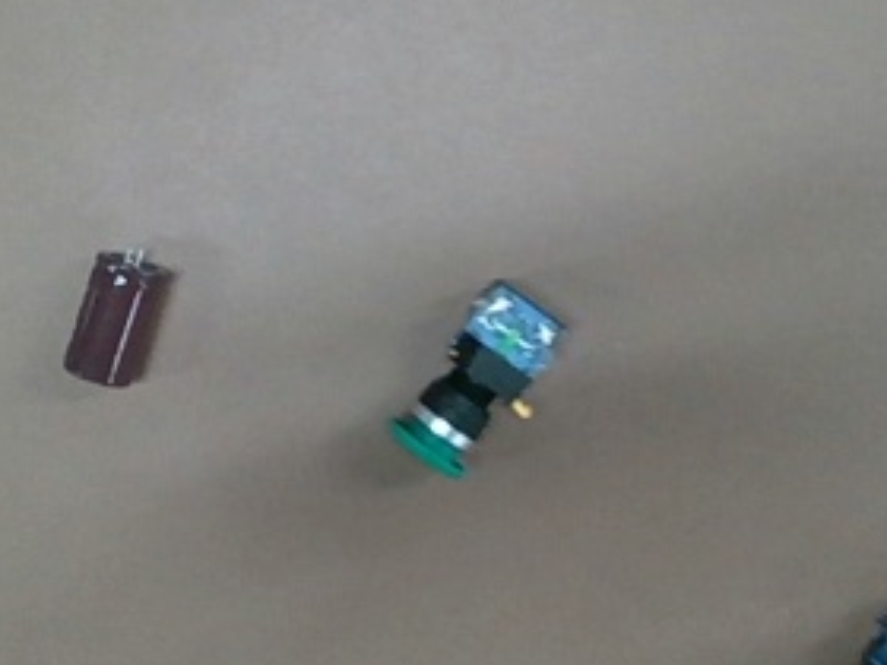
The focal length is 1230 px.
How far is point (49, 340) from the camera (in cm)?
53.0
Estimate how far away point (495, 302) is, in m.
0.492
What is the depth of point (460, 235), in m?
0.515
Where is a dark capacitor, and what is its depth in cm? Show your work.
Location: (128, 292)
Edge pixels: (97, 380), (141, 251)
Size in pixels = √((141 - 97)² + (380 - 251)²) = 136 px
Physical size ≈ 5.6 cm
Depth = focal length × physical size / size in pixels = 1230 × 5.6 / 136 = 50.6 cm
